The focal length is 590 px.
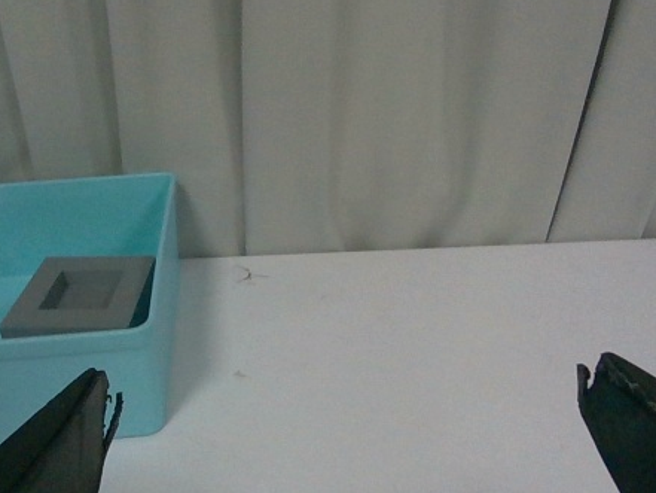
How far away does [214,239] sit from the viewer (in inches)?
23.83

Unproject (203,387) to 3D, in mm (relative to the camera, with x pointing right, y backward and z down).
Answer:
(-97, -455, 110)

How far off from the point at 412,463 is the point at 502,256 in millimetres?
287

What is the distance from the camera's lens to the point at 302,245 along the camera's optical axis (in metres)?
0.62

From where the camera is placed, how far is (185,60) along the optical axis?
19.46 inches

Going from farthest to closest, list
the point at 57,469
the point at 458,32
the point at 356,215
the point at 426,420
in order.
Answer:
the point at 356,215 → the point at 458,32 → the point at 426,420 → the point at 57,469

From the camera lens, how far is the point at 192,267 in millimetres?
594

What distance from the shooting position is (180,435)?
0.41 metres

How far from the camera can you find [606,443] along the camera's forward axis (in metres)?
0.10

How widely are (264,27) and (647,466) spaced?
1.461 ft

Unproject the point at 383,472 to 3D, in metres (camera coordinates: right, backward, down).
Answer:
(0.036, -0.397, 0.150)

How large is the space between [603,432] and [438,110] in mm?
478

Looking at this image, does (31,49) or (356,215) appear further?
(356,215)

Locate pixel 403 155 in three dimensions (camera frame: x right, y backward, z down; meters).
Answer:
(0.072, -0.576, -0.087)

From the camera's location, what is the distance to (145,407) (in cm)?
39.4

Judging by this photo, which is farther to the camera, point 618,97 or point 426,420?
point 618,97

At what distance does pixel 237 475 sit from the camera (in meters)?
0.39

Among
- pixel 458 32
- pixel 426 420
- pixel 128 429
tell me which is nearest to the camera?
pixel 128 429

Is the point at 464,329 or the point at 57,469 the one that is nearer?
the point at 57,469

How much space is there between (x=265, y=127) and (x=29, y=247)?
0.858 ft

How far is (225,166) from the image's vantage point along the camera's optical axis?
55.9 cm

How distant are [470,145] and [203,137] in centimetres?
25.2

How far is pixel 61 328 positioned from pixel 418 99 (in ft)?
1.18
